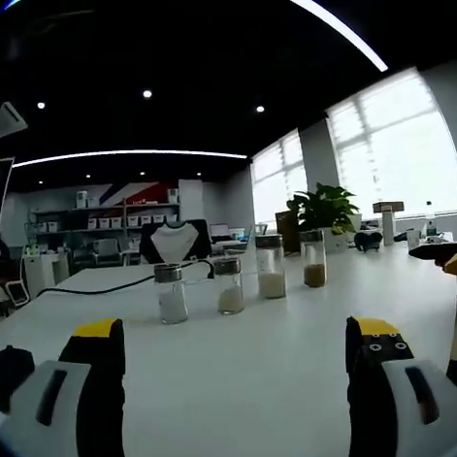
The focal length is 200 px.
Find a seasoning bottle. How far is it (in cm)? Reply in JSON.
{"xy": [270, 252], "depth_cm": 37.1}
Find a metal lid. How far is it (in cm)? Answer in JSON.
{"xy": [166, 272], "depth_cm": 28.0}
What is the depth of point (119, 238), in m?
4.30
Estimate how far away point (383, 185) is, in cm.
191.4
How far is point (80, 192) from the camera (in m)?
3.87
